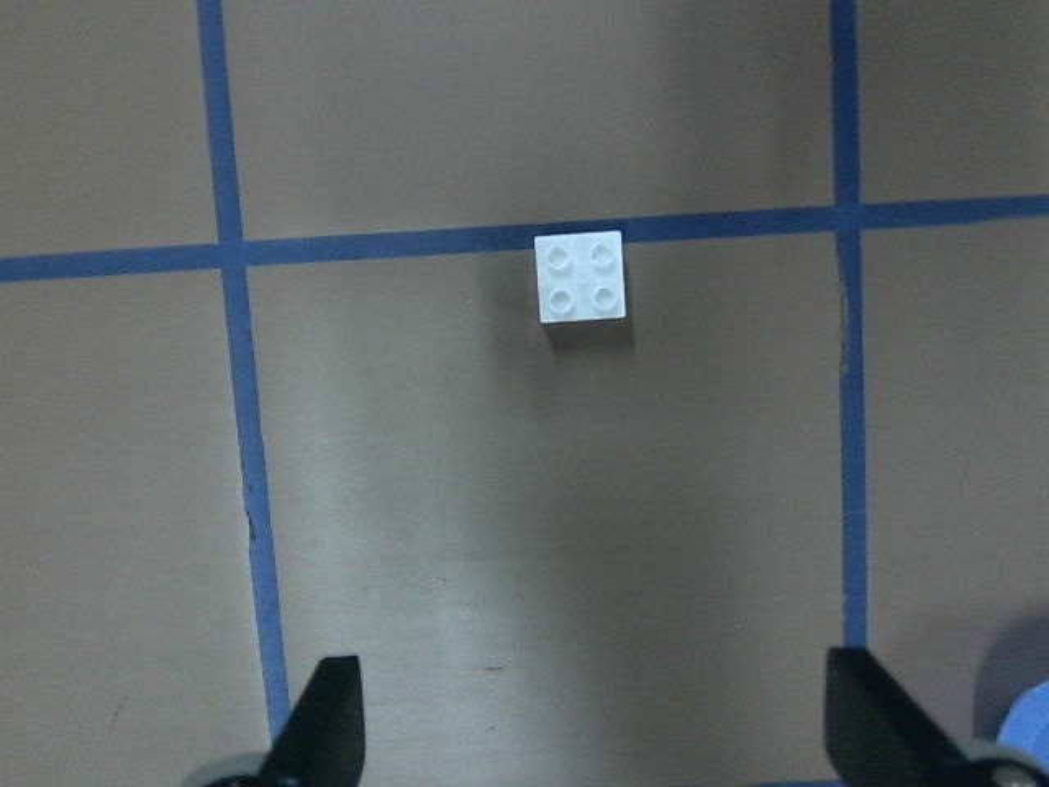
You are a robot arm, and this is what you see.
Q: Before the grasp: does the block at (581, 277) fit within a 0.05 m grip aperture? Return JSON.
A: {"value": true}
